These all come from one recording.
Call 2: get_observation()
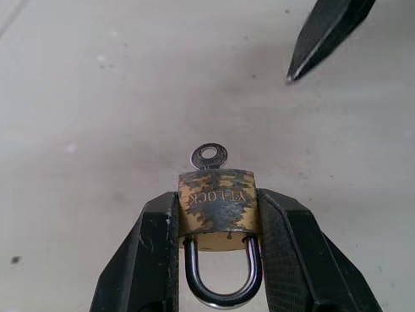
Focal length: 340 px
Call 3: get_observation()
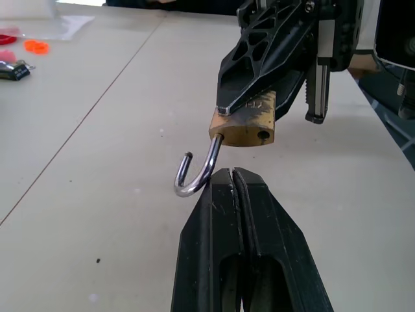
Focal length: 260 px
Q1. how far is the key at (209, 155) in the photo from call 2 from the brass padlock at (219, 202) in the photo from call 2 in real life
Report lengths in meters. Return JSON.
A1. {"answer_m": 0.024}

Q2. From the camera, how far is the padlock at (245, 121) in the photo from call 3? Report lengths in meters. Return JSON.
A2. {"answer_m": 0.097}

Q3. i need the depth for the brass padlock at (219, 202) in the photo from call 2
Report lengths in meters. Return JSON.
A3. {"answer_m": 0.090}

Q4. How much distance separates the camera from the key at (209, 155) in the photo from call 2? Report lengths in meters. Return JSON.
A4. {"answer_m": 0.110}

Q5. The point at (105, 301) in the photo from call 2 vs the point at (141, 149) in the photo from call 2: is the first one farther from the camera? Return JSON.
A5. {"answer": false}

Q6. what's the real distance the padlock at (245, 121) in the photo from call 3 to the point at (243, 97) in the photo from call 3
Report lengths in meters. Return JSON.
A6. {"answer_m": 0.011}

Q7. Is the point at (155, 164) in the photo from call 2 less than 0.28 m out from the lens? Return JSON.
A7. {"answer": true}

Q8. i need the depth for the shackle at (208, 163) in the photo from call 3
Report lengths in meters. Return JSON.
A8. {"answer_m": 0.092}

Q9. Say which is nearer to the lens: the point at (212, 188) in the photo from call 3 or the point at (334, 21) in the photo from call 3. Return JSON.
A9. {"answer": "point at (212, 188) in the photo from call 3"}

